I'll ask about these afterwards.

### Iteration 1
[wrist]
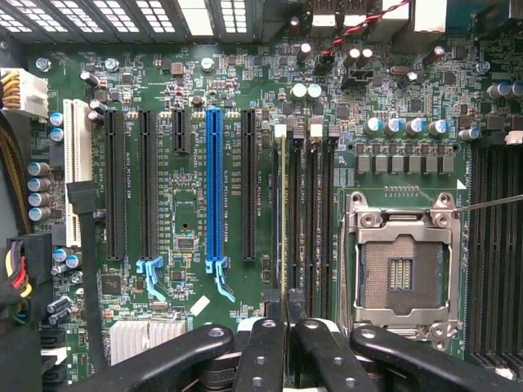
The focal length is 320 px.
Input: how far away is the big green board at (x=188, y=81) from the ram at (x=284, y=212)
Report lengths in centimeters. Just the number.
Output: 9.9
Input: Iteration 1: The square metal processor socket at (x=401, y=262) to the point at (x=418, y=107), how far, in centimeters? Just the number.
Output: 9.7

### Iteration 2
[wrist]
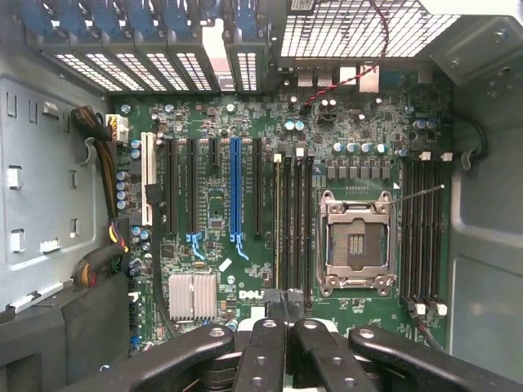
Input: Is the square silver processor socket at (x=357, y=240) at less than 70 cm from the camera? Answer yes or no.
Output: Yes
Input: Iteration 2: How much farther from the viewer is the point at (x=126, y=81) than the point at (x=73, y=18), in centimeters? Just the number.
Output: 8.3
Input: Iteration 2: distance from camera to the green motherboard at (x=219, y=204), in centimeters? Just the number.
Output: 31.0
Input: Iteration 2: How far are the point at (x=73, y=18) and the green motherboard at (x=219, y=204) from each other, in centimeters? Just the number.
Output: 18.1
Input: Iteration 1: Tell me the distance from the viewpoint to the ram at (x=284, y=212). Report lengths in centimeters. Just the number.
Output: 19.2
